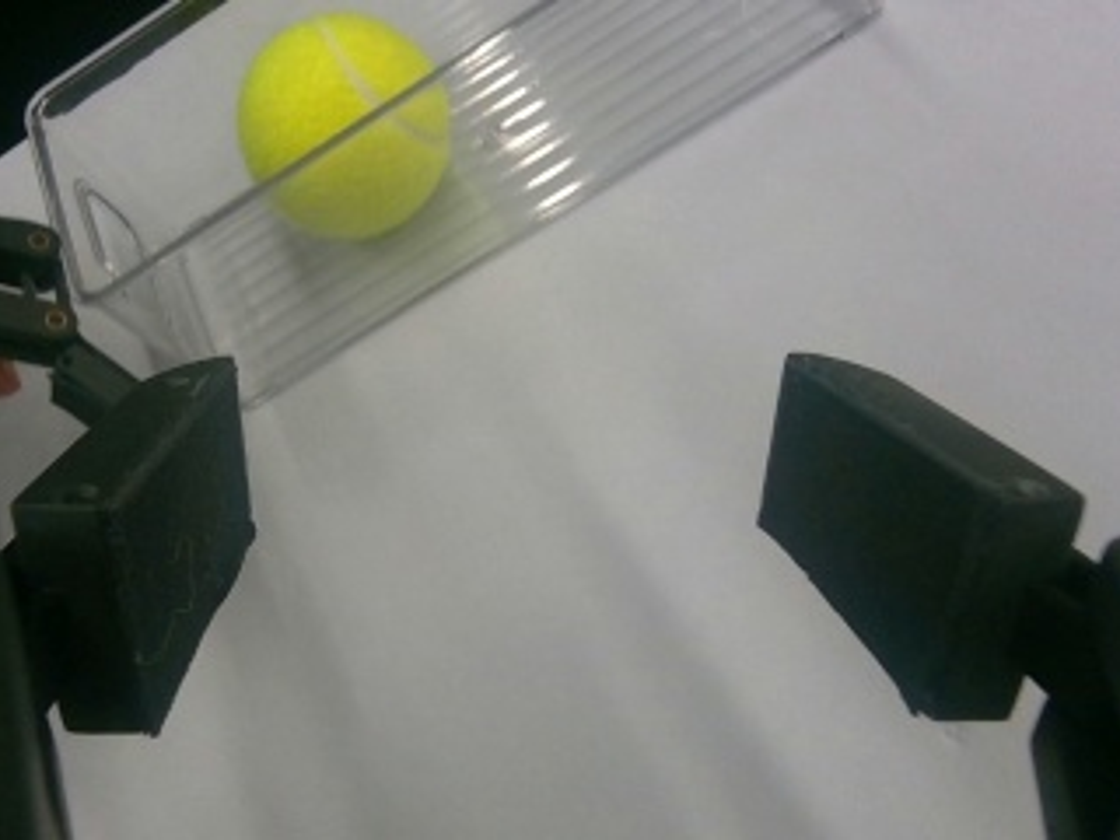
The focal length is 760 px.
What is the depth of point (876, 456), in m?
0.083
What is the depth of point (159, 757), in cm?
21.8
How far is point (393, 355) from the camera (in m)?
0.251
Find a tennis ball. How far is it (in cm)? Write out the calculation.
Location: (334, 68)
Opposite edges: (239, 126), (446, 126)
Span in the image = 446 - 239 = 207 px
True span ≈ 6.3 cm
Distance from the camera = focal length × true span / span in the image = 760 × 6.3 / 207 = 23.1 cm
